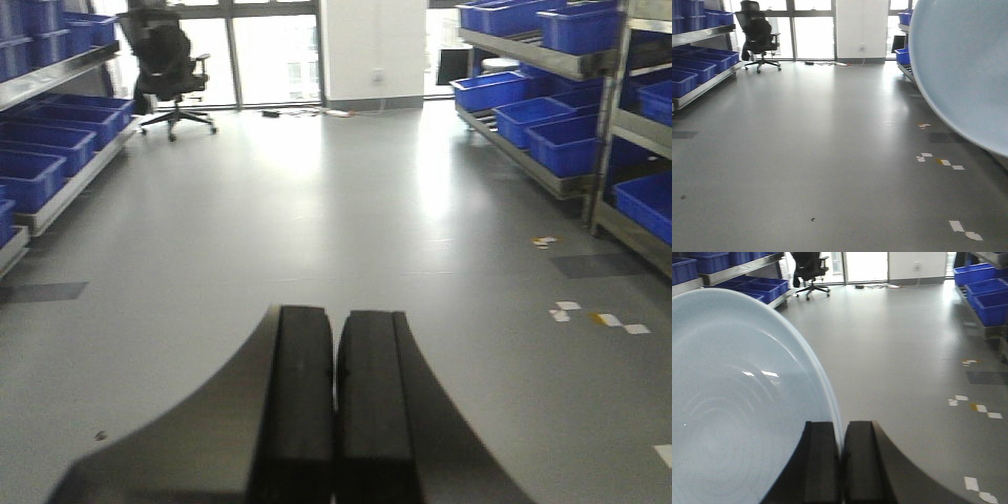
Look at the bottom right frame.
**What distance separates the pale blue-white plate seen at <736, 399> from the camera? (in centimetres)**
17.8 centimetres.

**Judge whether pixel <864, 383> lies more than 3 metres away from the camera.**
No.

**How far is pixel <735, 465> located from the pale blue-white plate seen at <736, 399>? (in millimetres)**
44 millimetres.

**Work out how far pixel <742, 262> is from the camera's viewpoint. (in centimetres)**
281.7 centimetres.

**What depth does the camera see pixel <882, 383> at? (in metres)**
1.915 metres.

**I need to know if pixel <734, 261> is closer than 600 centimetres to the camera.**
Yes.

